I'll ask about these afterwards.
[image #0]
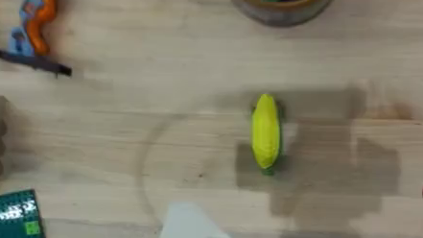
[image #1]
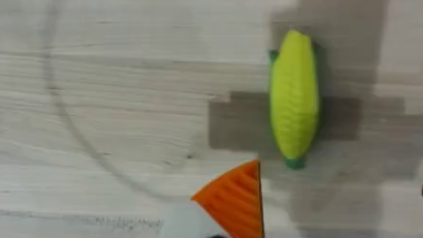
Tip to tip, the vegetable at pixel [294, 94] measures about 0.095 meters.
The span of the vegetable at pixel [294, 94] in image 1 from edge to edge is 0.034 meters.
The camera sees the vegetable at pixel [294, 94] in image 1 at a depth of 0.229 meters.
